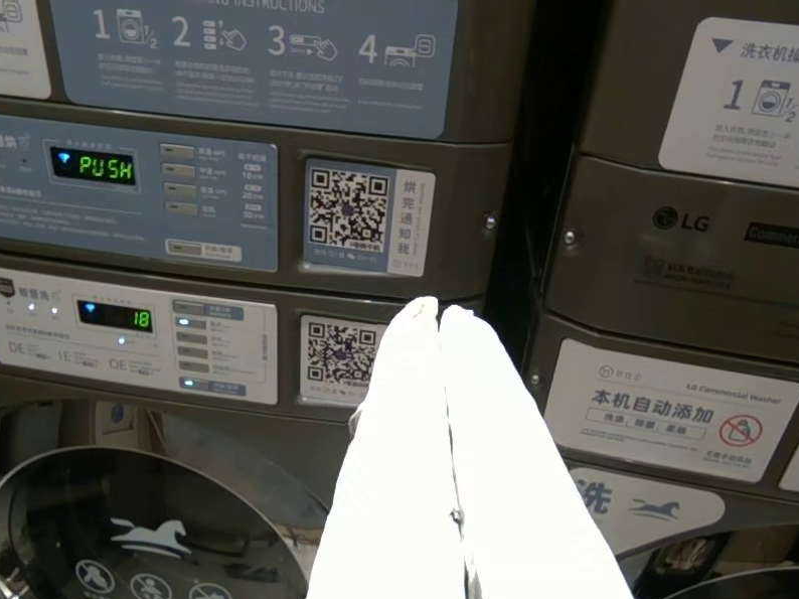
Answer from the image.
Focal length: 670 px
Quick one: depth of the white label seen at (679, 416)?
The depth is 56.0 cm.
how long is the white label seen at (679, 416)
around 19.2 cm
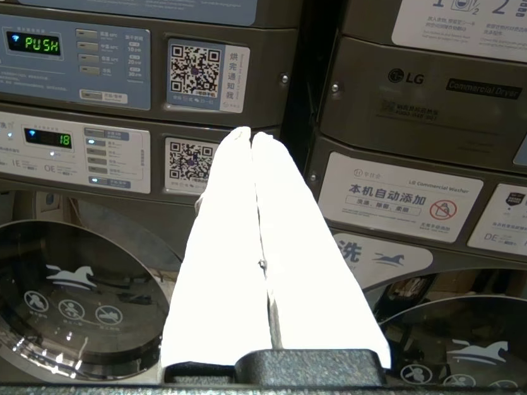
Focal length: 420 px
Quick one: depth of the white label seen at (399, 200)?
The depth is 55.7 cm.
